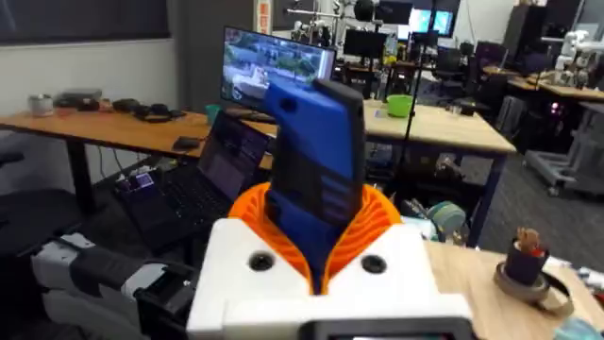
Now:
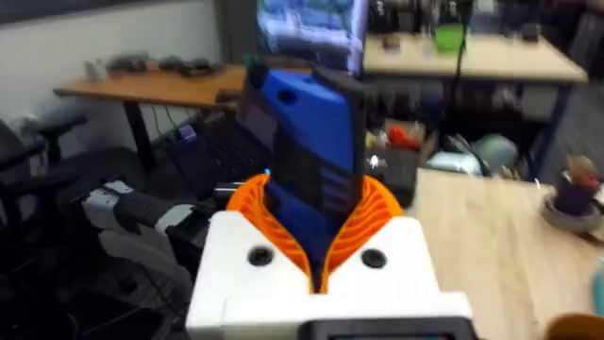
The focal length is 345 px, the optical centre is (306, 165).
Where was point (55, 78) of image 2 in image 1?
out of view
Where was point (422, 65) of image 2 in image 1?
[376, 129]
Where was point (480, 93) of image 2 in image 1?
[426, 159]
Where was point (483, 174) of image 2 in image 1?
[439, 239]
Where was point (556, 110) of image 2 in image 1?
[490, 180]
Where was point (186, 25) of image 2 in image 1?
[146, 70]
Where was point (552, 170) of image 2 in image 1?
[489, 234]
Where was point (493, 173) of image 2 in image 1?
[446, 239]
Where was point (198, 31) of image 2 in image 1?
[158, 76]
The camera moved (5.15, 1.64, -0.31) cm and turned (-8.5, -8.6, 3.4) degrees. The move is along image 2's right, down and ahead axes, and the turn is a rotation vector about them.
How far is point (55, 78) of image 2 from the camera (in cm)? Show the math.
Same point in image 1: out of view, so can't triangulate
Depth ~ 202.6 cm
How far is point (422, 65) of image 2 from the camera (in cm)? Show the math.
Same point in image 1: (376, 129)
Lens distortion: small
Corrected for the turn = (376, 129) rotated by (8.5, 8.6, -3.4) degrees = (431, 67)
Parallax in x = 431 - 422 = 9 px, too small to triangulate
Depth ~ 214.5 cm
